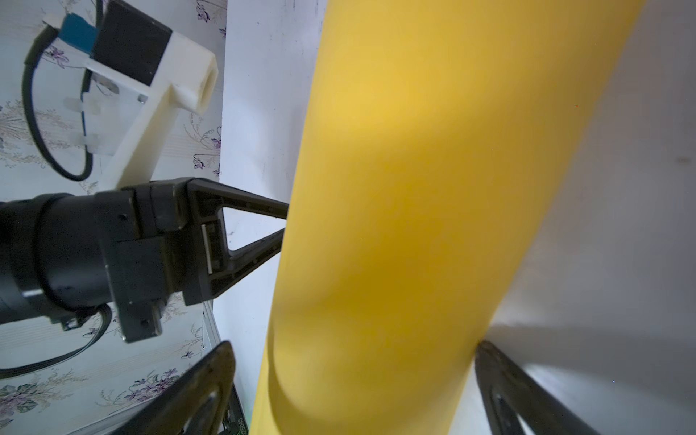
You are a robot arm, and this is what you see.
range to the spot at <634, 73>:
6.3 cm
more distant: the spot at <576, 305> or the spot at <200, 233>:
The spot at <200, 233>
farther one between the spot at <549, 253> and the spot at <128, 222>:
The spot at <128, 222>
dist the spot at <409, 54> to the spot at <280, 59>:
19.4 cm
the spot at <409, 54> depth:
6.3 cm
Distance (the spot at <576, 305>, the spot at <634, 73>):
6.1 cm
measured depth of the spot at <280, 59>:
21.7 cm
